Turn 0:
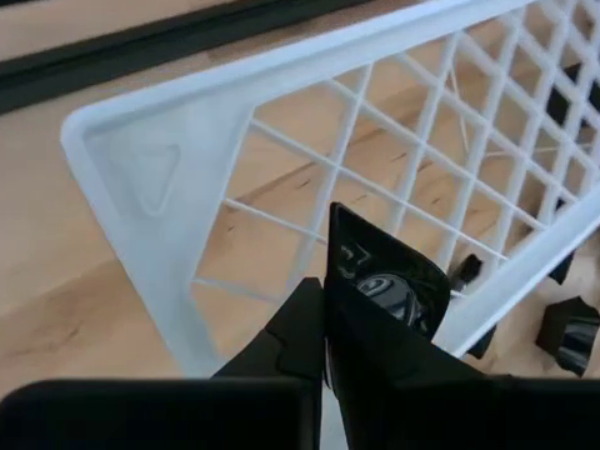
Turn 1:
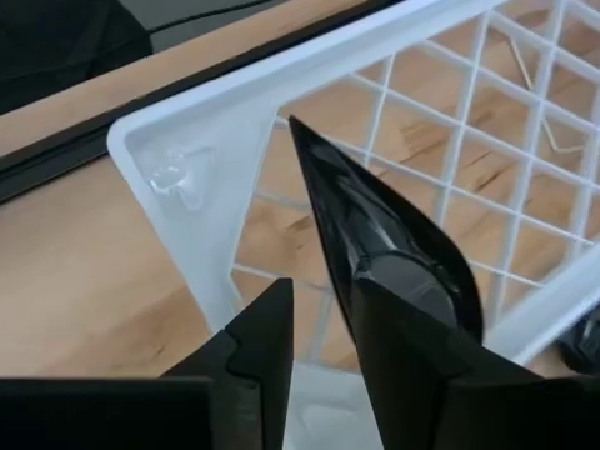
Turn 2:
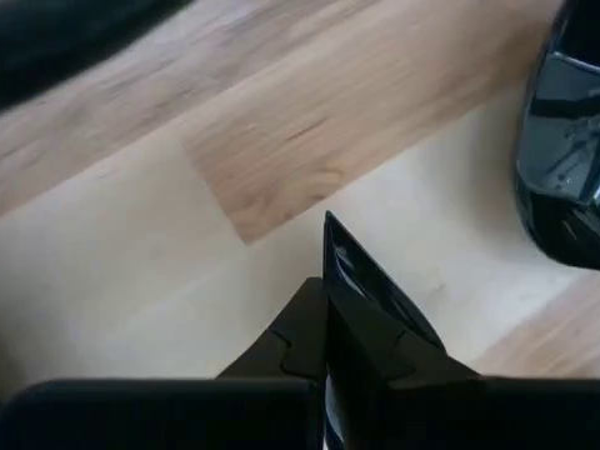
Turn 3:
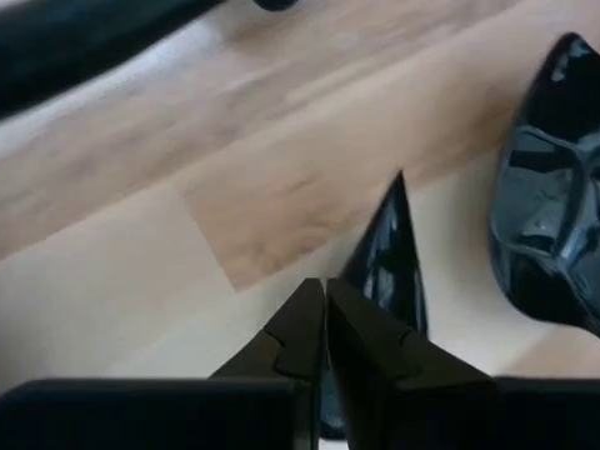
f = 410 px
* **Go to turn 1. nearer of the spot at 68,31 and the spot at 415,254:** the spot at 415,254
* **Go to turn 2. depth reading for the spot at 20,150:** 11 centimeters
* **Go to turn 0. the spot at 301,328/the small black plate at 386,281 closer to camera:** the spot at 301,328
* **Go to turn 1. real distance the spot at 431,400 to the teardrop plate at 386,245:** 6 centimeters
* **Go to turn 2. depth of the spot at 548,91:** 14 centimeters
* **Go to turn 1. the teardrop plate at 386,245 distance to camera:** 12 centimeters
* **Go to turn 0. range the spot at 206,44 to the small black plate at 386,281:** 21 centimeters
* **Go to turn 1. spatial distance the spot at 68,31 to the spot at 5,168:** 41 centimeters
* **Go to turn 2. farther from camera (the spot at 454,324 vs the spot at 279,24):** the spot at 454,324
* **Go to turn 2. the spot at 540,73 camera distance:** 14 centimeters
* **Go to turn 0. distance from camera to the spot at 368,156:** 34 centimeters
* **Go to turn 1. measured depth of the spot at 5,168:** 22 centimeters
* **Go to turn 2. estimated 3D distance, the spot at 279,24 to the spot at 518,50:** 8 centimeters
